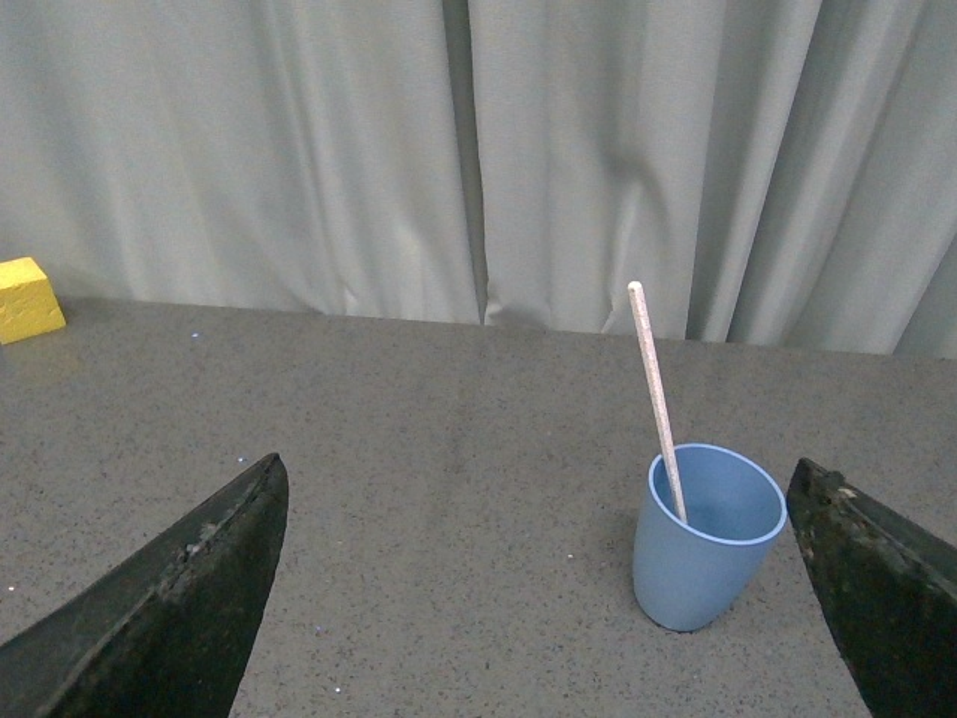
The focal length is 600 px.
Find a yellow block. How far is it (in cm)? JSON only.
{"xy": [27, 296], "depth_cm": 60.4}
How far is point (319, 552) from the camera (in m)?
0.418
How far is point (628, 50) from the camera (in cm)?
53.0
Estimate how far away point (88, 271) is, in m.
0.672
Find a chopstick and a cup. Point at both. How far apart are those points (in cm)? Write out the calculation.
Chopstick: pixel (657, 395), depth ~ 33.0 cm
Cup: pixel (706, 540), depth ~ 31.4 cm
Offset across the image ~ 7.9 cm
Depth offset = 33.0 - 31.4 = 1.6 cm
Straight-line distance = sqrt(offset across the image**2 + depth offset**2) = sqrt(7.9**2 + 1.6**2) = 8.1 cm
